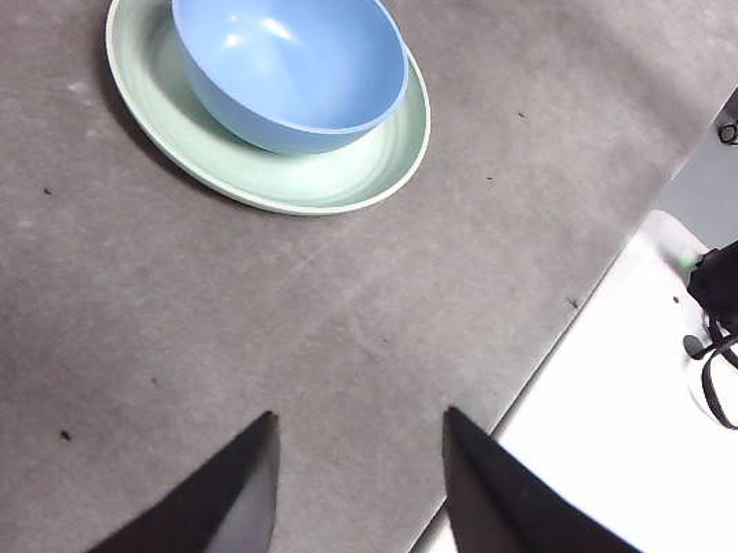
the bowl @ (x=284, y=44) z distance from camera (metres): 0.41
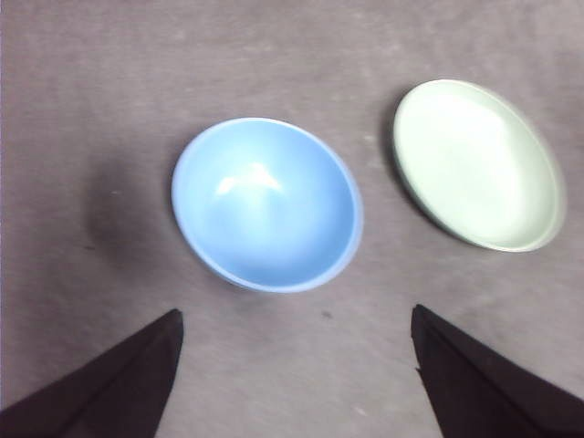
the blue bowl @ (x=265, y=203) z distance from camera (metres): 0.35
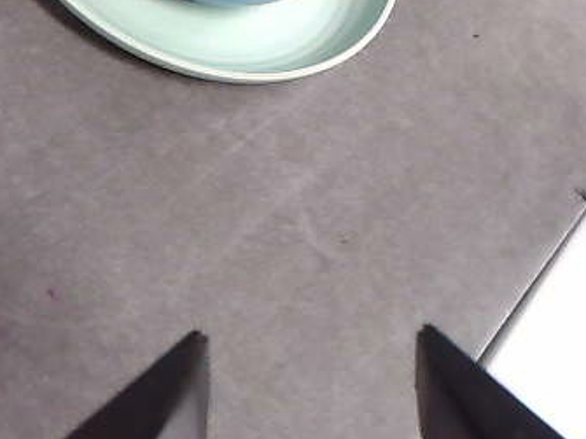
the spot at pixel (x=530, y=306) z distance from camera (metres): 0.39
